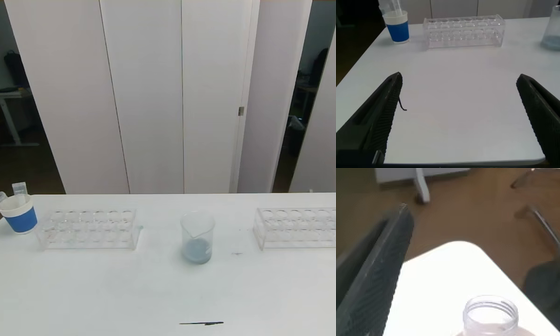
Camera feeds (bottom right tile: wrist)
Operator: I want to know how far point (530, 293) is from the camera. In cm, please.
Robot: 99.9 cm
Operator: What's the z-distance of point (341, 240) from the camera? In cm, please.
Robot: 132.3 cm
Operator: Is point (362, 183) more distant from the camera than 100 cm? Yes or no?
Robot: yes
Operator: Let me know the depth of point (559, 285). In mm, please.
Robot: 965 mm
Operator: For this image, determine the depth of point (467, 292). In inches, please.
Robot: 12.8 in
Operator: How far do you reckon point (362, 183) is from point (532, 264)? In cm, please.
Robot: 79.3 cm
